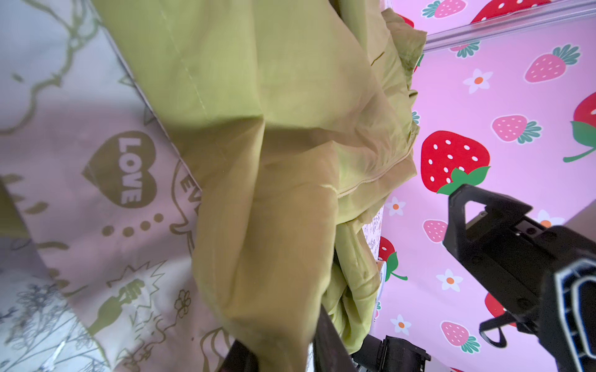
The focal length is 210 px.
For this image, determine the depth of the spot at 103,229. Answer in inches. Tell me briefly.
Seen from the camera, the spot at 103,229 lies at a depth of 3.2in.
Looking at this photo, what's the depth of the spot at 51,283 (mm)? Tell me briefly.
The distance from the camera to the spot at 51,283 is 87mm.
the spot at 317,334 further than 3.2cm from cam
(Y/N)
Y.
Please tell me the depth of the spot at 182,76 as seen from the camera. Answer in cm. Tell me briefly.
The z-distance from the camera to the spot at 182,76 is 8.3cm.
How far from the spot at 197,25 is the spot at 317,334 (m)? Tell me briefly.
The 3D distance between the spot at 317,334 and the spot at 197,25 comes to 0.115m.
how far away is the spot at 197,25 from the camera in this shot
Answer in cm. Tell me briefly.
From the lens, the spot at 197,25 is about 7.8cm away.
